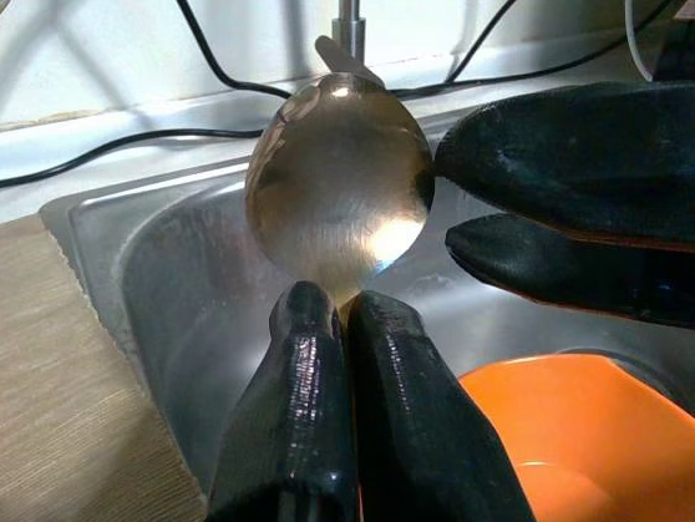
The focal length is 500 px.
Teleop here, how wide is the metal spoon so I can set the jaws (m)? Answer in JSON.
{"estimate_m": 0.048}
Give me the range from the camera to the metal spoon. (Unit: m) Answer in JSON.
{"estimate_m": 0.115}
